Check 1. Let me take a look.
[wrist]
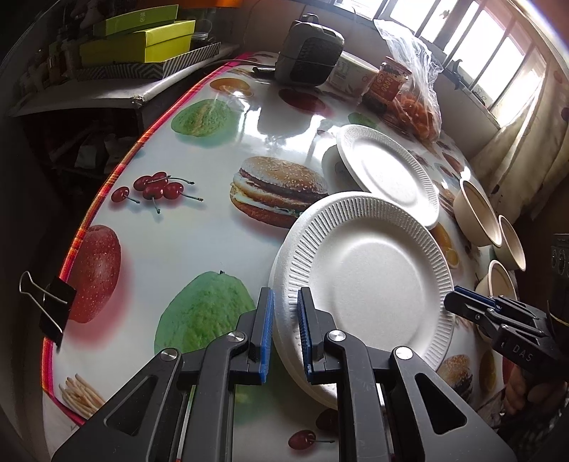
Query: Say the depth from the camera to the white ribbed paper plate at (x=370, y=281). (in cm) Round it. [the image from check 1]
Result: About 16 centimetres
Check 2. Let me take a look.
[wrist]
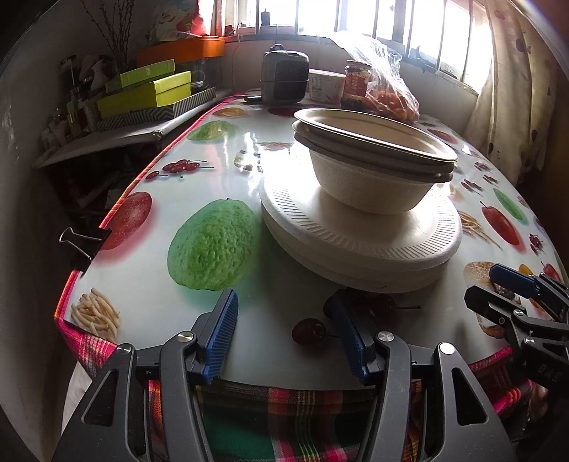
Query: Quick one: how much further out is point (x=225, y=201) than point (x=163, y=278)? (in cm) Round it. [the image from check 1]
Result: About 4 centimetres
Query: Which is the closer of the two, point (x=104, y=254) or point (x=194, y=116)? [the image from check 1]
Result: Point (x=104, y=254)
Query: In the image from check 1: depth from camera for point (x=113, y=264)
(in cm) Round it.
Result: About 12 centimetres
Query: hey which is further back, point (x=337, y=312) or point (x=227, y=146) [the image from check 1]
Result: Point (x=227, y=146)
